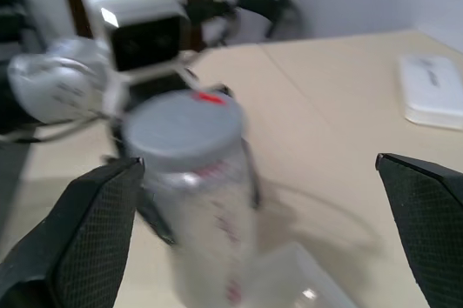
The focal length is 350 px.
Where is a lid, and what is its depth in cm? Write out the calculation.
Pixel: (185, 129)
Opposite edges: (123, 135), (243, 125)
Size in pixels = √((243 − 123)² + (135 − 125)²) = 120 px
Real size ≈ 5.1 cm
Distance = focal length × real size / size in pixels = 350 × 5.1 / 120 = 14.9 cm
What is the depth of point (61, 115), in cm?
28.4
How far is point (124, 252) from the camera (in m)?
0.083
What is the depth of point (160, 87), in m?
0.213
